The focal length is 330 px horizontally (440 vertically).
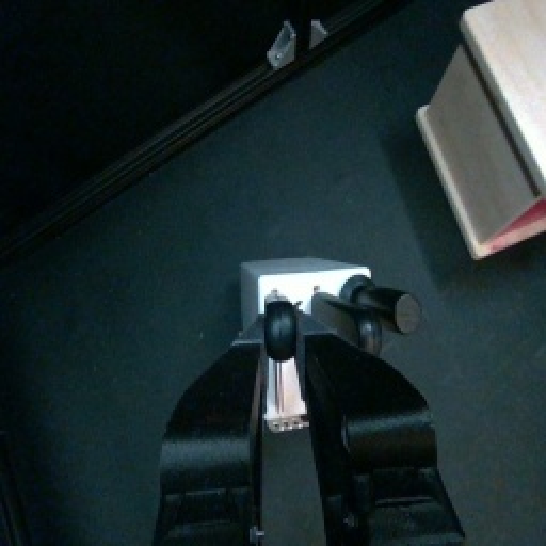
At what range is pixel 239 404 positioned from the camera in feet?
0.265

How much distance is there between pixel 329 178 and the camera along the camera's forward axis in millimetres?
372

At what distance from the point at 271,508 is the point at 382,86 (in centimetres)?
37.2

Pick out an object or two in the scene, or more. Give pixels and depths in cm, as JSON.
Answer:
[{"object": "cleaver", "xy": [280, 325], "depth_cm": 12.7}]

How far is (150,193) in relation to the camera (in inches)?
14.42

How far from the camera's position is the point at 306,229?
1.172ft

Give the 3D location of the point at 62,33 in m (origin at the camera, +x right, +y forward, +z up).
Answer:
(-0.154, 0.247, 0.137)

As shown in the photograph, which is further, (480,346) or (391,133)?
(391,133)

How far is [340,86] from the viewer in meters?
0.402

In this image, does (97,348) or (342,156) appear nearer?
(97,348)

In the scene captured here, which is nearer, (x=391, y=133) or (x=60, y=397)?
(x=60, y=397)

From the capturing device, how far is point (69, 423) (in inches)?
12.19

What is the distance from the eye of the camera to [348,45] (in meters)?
0.415

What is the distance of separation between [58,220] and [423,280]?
38.6 centimetres

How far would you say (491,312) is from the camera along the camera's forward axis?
33.8cm

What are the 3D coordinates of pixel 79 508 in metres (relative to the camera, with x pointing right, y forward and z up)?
(-0.167, 0.293, -0.156)

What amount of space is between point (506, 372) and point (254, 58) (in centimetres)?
35.9

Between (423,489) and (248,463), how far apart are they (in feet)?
0.122
